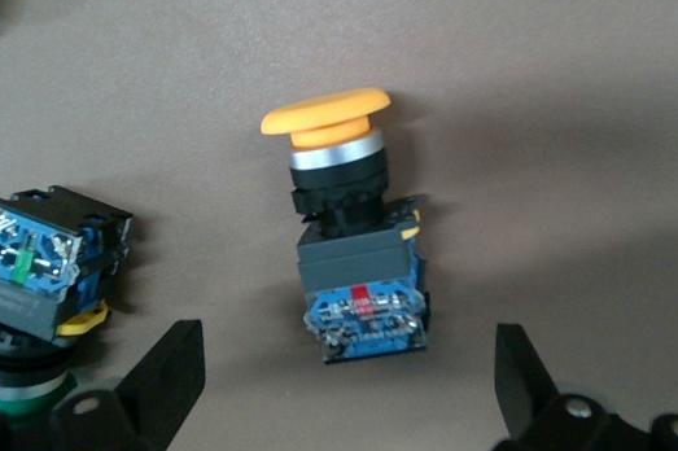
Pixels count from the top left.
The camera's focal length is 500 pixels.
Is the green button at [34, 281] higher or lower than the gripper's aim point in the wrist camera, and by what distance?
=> up: 2.1 cm
